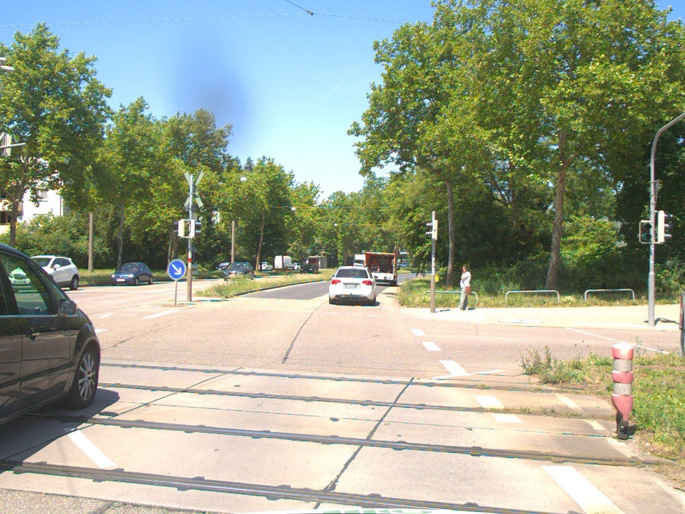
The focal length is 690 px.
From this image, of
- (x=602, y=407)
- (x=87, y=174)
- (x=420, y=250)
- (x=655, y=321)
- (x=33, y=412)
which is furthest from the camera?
(x=420, y=250)

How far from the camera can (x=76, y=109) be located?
1692 inches

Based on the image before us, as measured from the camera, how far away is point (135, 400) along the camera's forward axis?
24.9ft

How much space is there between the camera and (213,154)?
68795 millimetres

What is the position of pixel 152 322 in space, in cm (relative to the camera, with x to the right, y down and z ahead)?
(-450, 148, 1634)

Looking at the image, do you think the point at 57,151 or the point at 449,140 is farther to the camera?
the point at 57,151

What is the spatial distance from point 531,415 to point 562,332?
1055cm

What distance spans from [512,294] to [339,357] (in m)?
18.7

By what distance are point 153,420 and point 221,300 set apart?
19669 mm

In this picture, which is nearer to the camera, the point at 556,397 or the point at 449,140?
the point at 556,397

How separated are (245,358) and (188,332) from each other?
3.99m

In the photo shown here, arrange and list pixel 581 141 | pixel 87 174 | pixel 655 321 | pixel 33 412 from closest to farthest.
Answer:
1. pixel 33 412
2. pixel 655 321
3. pixel 581 141
4. pixel 87 174

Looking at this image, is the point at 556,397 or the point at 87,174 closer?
the point at 556,397

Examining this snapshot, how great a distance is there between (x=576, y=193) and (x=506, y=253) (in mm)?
5648

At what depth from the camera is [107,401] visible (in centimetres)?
753

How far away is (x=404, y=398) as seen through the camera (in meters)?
7.98

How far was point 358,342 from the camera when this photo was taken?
13722 mm

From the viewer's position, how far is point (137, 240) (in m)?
67.7

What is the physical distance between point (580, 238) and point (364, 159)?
14.4m

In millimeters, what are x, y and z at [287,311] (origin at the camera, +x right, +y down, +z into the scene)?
(-1691, 1609, 21420)

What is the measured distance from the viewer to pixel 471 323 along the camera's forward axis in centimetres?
1957

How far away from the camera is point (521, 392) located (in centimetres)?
852

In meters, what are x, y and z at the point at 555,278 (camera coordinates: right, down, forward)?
(9.09, 0.87, 29.52)
